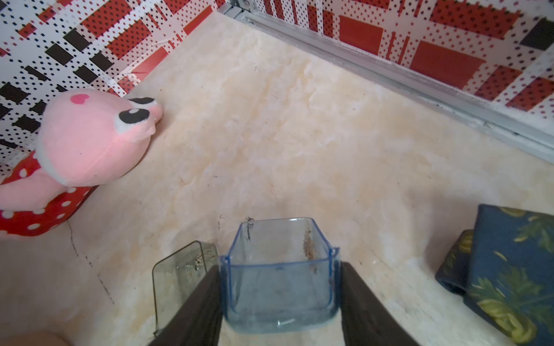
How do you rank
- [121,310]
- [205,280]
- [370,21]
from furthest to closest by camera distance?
[370,21] > [121,310] > [205,280]

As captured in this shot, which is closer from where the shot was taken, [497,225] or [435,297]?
[497,225]

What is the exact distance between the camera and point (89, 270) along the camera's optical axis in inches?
8.58

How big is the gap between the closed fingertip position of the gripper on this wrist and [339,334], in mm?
96

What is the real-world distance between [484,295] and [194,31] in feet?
1.512

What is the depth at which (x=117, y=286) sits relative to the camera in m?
0.203

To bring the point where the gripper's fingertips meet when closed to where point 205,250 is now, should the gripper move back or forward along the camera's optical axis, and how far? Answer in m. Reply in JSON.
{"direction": "forward", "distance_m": 0.076}

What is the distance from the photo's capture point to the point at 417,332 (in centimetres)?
13.7

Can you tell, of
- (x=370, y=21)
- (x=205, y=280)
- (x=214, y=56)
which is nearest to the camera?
(x=205, y=280)

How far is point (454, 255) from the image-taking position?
0.133 meters

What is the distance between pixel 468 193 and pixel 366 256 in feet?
0.319

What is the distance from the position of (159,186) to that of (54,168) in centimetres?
8.8

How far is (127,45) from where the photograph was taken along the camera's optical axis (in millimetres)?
324

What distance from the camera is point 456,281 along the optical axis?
0.411 ft

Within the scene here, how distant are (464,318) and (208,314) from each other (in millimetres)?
172

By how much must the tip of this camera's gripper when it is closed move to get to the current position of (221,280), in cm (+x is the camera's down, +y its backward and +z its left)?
(-0.6, 1.2, 2.5)

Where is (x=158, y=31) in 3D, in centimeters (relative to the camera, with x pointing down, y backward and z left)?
(-22.8, -34.0, 21.1)

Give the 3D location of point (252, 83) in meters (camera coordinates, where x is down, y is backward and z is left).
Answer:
(-0.109, -0.263, 0.035)

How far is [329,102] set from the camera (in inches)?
8.81

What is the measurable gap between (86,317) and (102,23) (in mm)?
367

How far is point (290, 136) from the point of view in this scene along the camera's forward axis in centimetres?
21.9

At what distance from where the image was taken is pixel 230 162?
22.6 centimetres

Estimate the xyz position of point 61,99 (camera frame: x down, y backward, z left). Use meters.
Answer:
(-0.065, -0.190, 0.214)

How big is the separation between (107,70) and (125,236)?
0.274 metres

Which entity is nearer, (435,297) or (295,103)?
(435,297)

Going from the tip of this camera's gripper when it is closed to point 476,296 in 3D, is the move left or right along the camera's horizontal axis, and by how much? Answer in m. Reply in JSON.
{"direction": "right", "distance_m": 0.116}

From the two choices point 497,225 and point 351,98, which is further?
point 351,98
